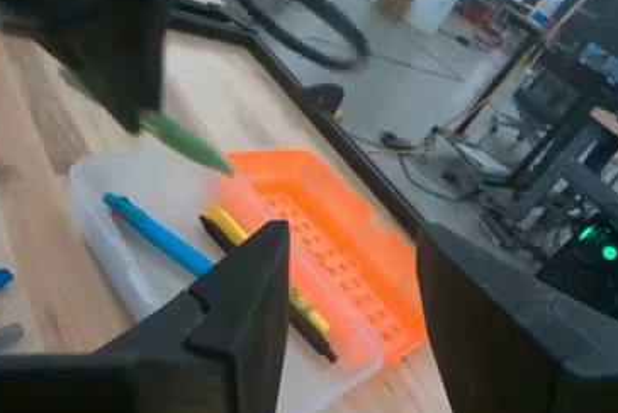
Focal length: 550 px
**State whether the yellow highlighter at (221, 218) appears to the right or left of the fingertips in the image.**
Left.

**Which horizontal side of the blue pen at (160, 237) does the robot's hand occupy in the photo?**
Right.

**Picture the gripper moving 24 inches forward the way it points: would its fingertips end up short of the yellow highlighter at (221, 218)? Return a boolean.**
False

